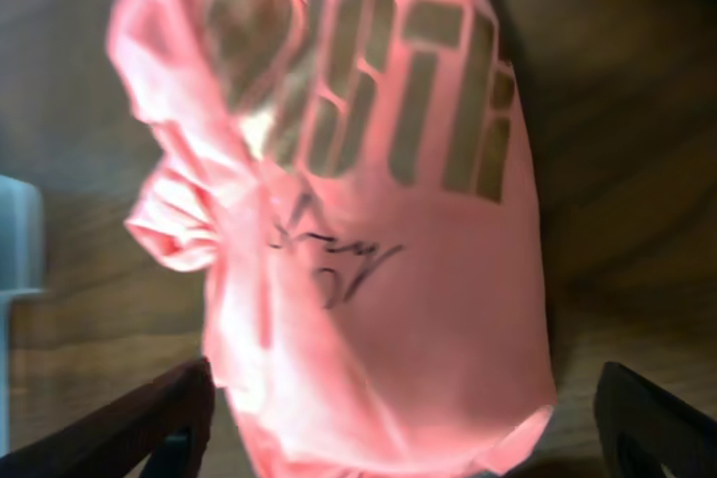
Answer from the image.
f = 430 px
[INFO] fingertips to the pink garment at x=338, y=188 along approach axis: 2.2 inches
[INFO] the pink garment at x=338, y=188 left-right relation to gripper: Left
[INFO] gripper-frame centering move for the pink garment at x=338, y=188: Left 0.8 inches, up 1.2 inches
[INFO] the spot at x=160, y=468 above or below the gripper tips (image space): Below
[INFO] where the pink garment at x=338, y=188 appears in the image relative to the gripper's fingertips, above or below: Above
